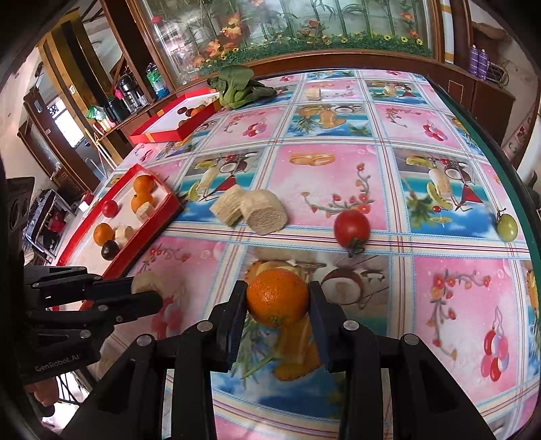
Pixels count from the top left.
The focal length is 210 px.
1. For the orange, is its width over 2.9 in? Answer in JSON.
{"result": false}
2. I'd like to know which is nearer the camera: the orange or the red tomato. Answer in JSON.
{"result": "orange"}
3. Give the depth of the tablecloth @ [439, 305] relative to the camera. Answer in inches. Answer in JSON.
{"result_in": 4}
